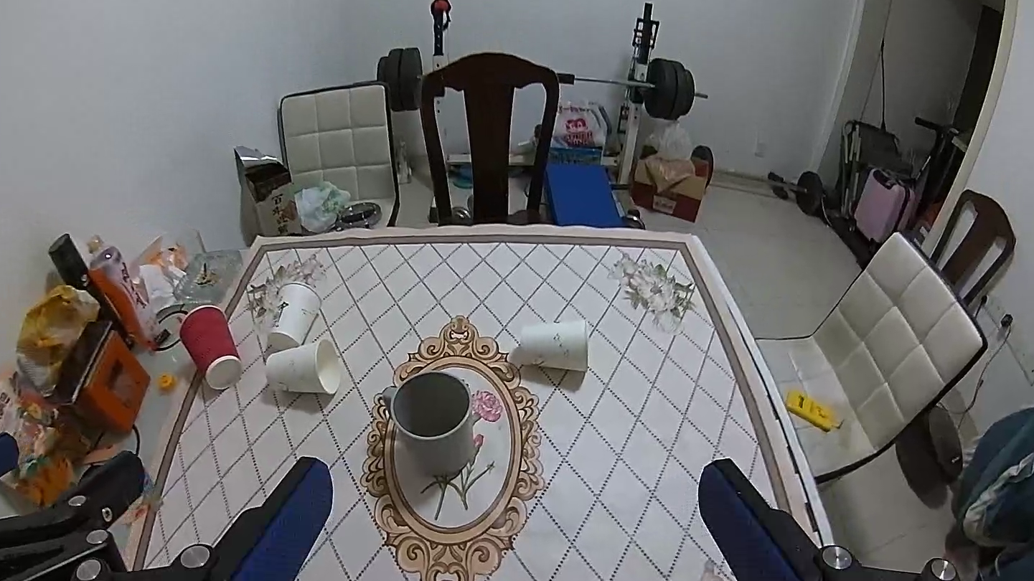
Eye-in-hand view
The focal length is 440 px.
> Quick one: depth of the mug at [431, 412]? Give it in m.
0.494m
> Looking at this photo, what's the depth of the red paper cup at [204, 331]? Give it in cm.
54.5cm
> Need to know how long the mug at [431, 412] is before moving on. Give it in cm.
12.4cm
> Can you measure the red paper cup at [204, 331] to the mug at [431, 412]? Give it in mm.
384mm
